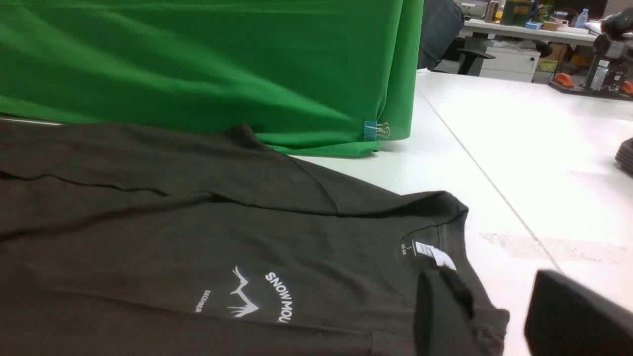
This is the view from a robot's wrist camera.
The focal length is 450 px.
**Question:** what depth is point (119, 61) at
**Answer:** 63.6 cm

**Question:** What's the 3D distance point (119, 61) to point (378, 42)?
**Answer:** 36.5 cm

**Question:** When you look at this picture and think about how far things are from the camera, which would you say is nearer, point (23, 75) or point (302, 269)?
**Answer:** point (302, 269)

